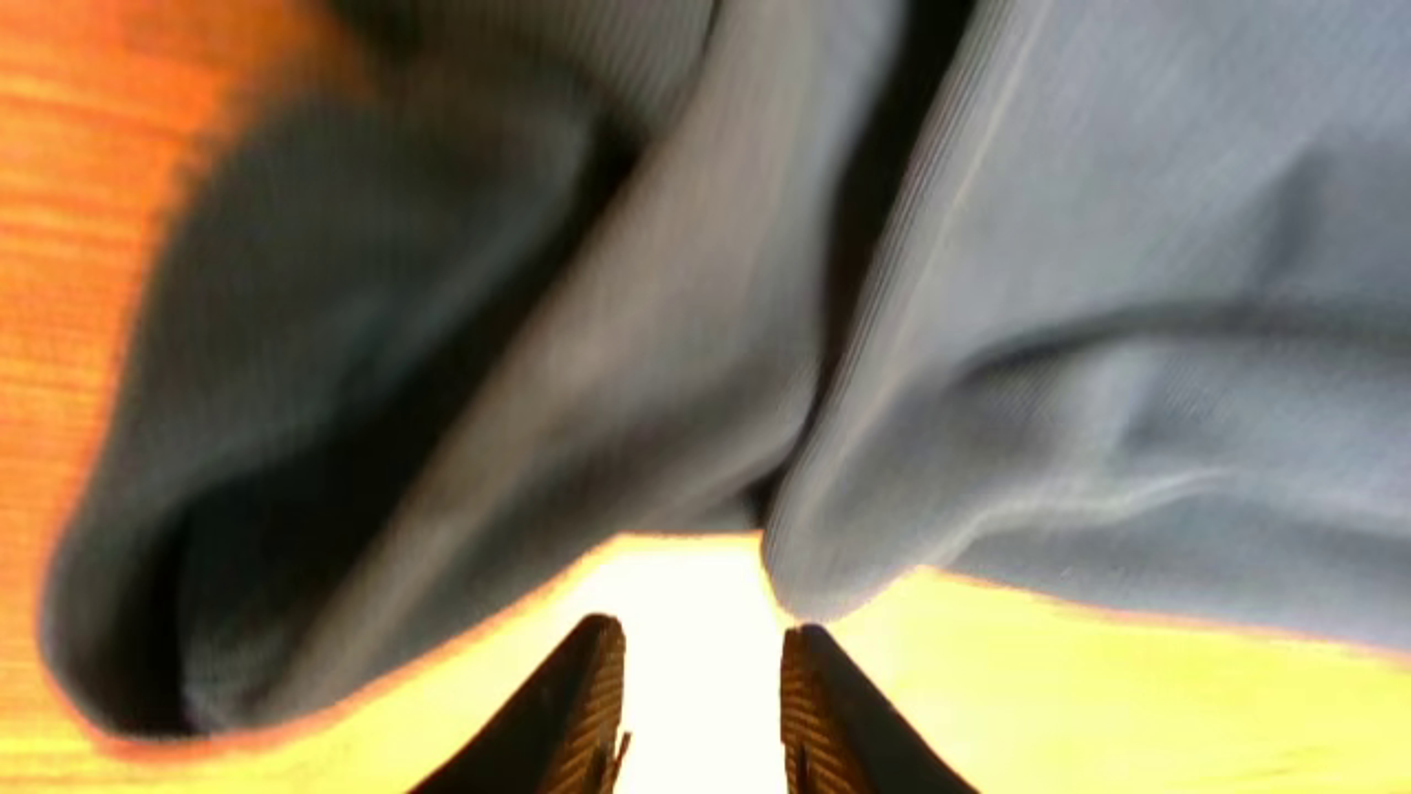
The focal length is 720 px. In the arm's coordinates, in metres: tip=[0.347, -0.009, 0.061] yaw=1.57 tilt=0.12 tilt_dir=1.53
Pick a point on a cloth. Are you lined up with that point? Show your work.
Cloth: at (913, 279)
Going straight down, the gripper lands at: (666, 414)
Gap right in the picture ≈ 0.051 m
Gap up in the picture ≈ 0.029 m
Picture right, in the arm's axes = (cos(yaw), sin(yaw)) = (cos(1.57), sin(1.57)) = (0.001, 1.000)
Picture up, in the arm's axes = (-sin(yaw), cos(yaw)) = (-1.000, 0.001)
Move = gap right × picture right + gap up × picture up = 0.051 × (0.001, 1.000) + 0.029 × (-1.000, 0.001) = (-0.029, 0.051) m
Goal = tip + move = (0.347, -0.009) + (-0.029, 0.051) = (0.318, 0.042) m
Length of the move = √((-0.029)² + 0.051²) = 0.059 m
Lined up (within 0.02 m)? 0.059 ≥ 0.02, so no
